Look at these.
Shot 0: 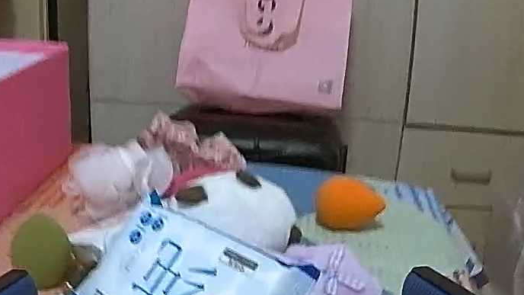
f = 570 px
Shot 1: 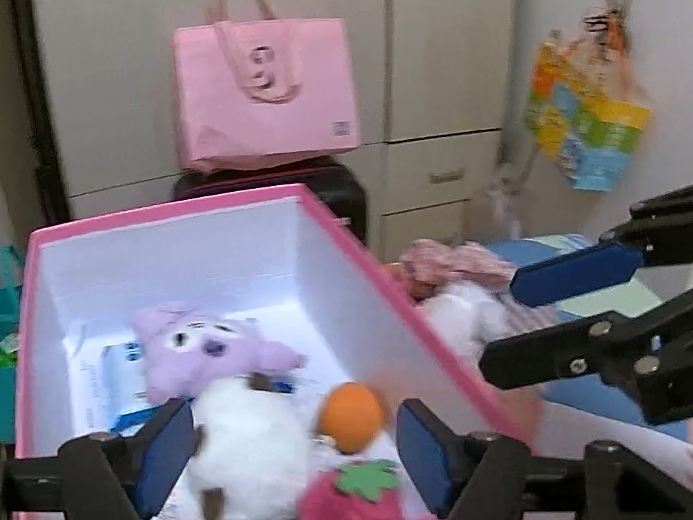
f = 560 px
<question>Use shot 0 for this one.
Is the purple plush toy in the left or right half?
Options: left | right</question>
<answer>right</answer>
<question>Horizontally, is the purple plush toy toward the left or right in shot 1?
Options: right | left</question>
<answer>left</answer>
